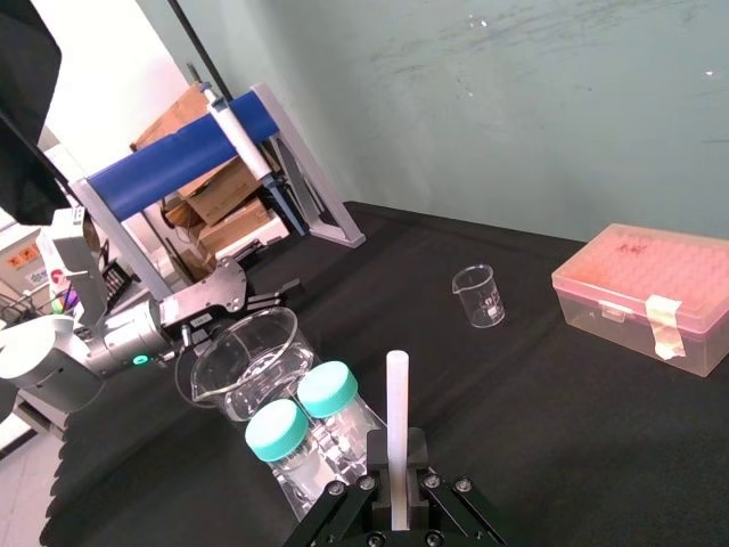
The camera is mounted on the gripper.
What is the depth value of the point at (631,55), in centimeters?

59.2 cm

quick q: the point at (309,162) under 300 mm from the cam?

No

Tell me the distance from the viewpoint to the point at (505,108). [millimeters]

815 mm

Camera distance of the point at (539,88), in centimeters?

73.2 cm

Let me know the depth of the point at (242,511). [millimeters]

374 mm

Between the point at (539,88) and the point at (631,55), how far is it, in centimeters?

15.8 cm

